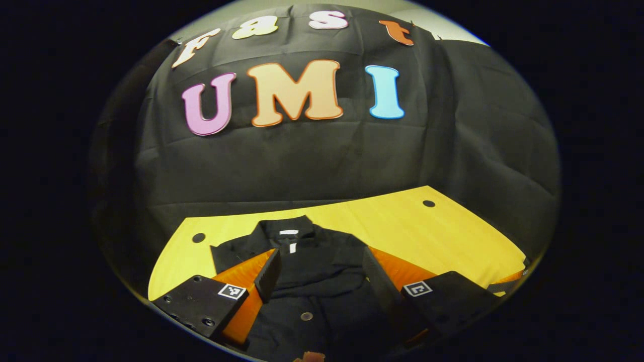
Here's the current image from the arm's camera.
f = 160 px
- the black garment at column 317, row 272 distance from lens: 26 cm
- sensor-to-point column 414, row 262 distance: 28 cm
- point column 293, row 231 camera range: 40 cm
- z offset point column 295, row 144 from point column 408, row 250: 26 cm
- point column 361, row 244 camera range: 35 cm
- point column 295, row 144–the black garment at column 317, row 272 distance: 49 cm
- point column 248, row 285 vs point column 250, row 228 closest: point column 248, row 285
